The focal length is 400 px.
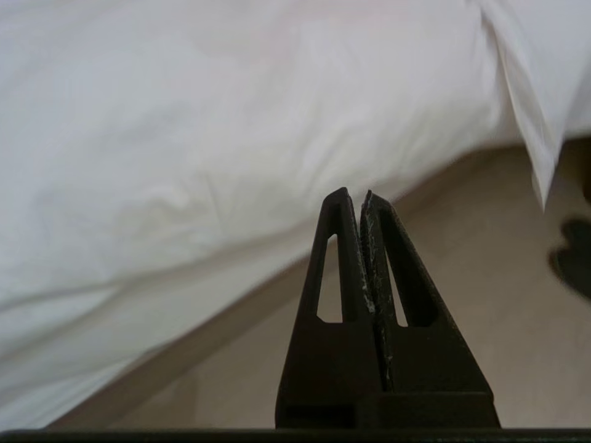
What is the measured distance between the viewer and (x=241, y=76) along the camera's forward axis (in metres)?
0.399

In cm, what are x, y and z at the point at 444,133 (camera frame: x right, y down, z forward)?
(19.4, -11.5, 50.1)

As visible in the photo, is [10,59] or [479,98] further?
[479,98]

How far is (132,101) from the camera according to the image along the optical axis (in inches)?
14.27

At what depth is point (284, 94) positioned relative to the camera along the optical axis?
40.9 cm

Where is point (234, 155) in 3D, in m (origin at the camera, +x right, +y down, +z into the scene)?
(-0.057, -0.063, 0.389)

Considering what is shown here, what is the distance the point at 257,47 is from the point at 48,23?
0.184 metres

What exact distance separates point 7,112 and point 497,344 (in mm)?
843

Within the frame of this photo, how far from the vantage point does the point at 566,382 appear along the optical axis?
73.1cm

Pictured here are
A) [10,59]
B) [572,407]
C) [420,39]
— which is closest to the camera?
[10,59]

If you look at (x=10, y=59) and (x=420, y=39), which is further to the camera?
(x=420, y=39)

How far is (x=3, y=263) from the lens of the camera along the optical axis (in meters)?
0.308

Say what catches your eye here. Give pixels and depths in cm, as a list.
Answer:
- duvet [181, 141]: 37.2 cm

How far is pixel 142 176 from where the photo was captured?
0.359 meters

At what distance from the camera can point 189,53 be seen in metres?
0.390

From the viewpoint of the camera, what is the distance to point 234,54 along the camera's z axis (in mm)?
404

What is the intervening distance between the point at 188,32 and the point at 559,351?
0.870 meters

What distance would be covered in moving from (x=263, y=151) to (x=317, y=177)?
6.4cm
